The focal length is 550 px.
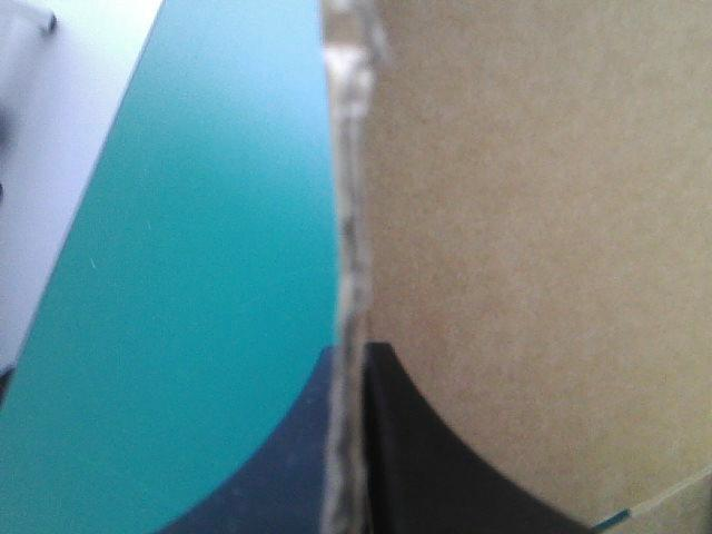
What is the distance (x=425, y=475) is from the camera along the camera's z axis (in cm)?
7.0

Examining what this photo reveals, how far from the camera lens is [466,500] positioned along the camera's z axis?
0.064 meters

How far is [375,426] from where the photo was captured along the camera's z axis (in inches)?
3.44

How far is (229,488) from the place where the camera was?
6.7cm

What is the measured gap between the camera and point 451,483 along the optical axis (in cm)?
6.8

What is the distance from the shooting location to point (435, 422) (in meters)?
0.085

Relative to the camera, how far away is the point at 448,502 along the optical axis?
0.063 meters
